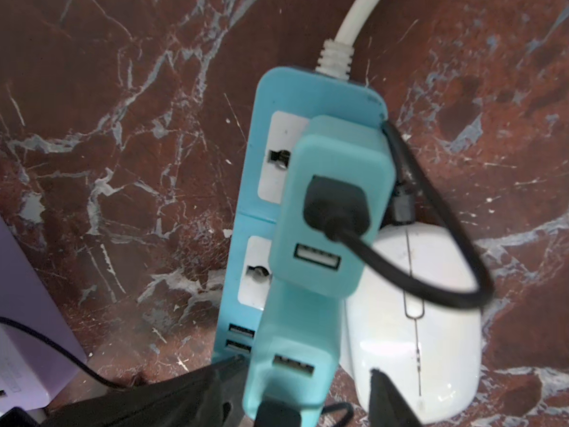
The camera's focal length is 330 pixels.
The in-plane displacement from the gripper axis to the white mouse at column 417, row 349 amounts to 5.2 cm right and 2.8 cm down.
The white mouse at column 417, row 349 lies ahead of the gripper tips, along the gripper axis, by 3.6 cm.
